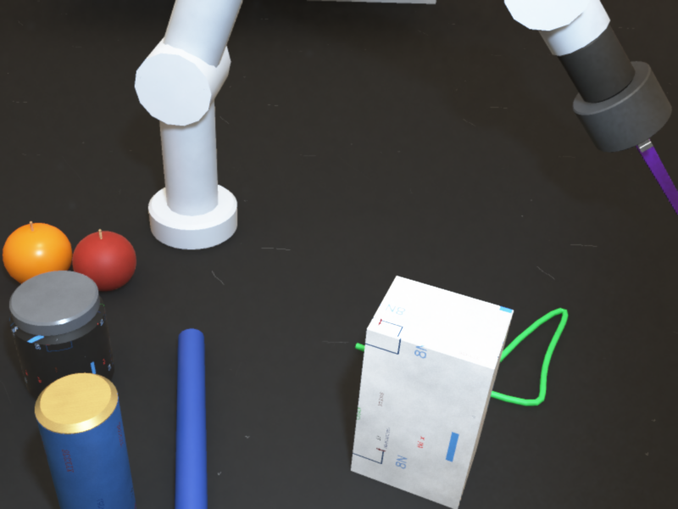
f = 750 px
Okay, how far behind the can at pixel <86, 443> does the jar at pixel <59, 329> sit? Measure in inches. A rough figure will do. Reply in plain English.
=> Relative to the camera, the jar at pixel <59, 329> is deeper than the can at pixel <86, 443> by 5 in.
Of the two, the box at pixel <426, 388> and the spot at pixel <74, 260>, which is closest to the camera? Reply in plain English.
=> Of the spot at pixel <74, 260> and the box at pixel <426, 388>, the one nearer the lens is the box at pixel <426, 388>.
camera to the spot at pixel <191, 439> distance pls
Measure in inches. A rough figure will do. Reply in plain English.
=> The spot at pixel <191, 439> is at a depth of 24 in.
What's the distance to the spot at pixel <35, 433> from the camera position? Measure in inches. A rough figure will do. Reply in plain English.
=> In this image, the depth of the spot at pixel <35, 433> is roughly 25 in.
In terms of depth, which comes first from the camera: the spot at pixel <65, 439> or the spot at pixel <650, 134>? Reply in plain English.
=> When the spot at pixel <65, 439> and the spot at pixel <650, 134> are compared by distance to the camera, the closer is the spot at pixel <65, 439>.
